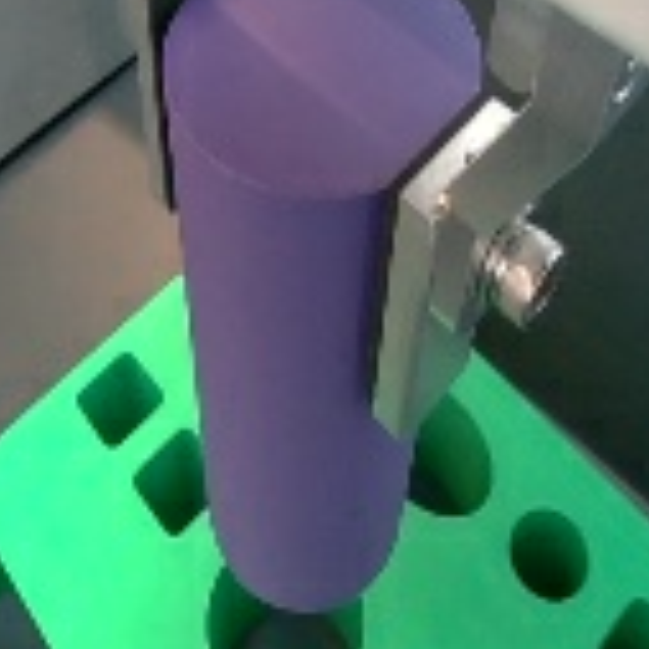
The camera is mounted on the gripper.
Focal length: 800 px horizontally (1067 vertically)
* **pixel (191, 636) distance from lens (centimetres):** 25.9
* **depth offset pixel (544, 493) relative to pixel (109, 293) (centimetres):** -11.3
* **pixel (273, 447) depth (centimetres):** 15.1
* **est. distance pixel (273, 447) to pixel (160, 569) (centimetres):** 13.7
